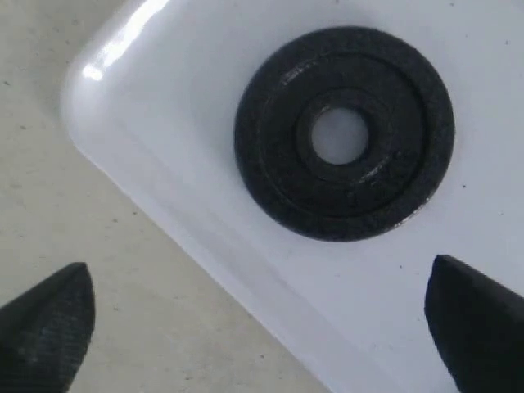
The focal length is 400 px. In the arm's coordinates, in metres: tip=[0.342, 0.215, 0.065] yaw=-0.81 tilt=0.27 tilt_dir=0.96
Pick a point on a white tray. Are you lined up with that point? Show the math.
White tray: at (205, 205)
Spot straight below the gripper: (268, 238)
Offset right in the image ≈ -0.031 m
Offset up in the image ≈ 0.014 m
Image right, in the arm's axes = (cos(yaw), sin(yaw)) = (cos(-0.81), sin(-0.81)) = (0.689, -0.724)
Image up, in the arm's axes = (-sin(yaw), cos(yaw)) = (0.724, 0.689)
Move = offset right × image right + offset up × image up = -0.031 × (0.689, -0.724) + 0.014 × (0.724, 0.689) = (-0.011, 0.032) m
Goal = tip + move = (0.342, 0.215) + (-0.011, 0.032) = (0.331, 0.247) m
Distance to move = √((-0.011)² + 0.032²) = 0.034 m
Lined up (within 0.02 m)? 0.034 ≥ 0.02, so no
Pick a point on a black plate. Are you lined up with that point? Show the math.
Black plate: at (344, 197)
Spot straight below the gripper: (268, 238)
Offset right in the image ≈ 0.031 m
Offset up in the image ≈ 0.021 m
Image right, in the arm's axes = (cos(yaw), sin(yaw)) = (cos(-0.81), sin(-0.81)) = (0.689, -0.724)
Image up, in the arm's axes = (-sin(yaw), cos(yaw)) = (0.724, 0.689)
Move = offset right × image right + offset up × image up = 0.031 × (0.689, -0.724) + 0.021 × (0.724, 0.689) = (0.037, -0.008) m
Goal = tip + move = (0.342, 0.215) + (0.037, -0.008) = (0.379, 0.207) m
Distance to move = √(0.037² + (-0.008)²) = 0.038 m
Lined up (within 0.02 m)? 0.038 ≥ 0.02, so no
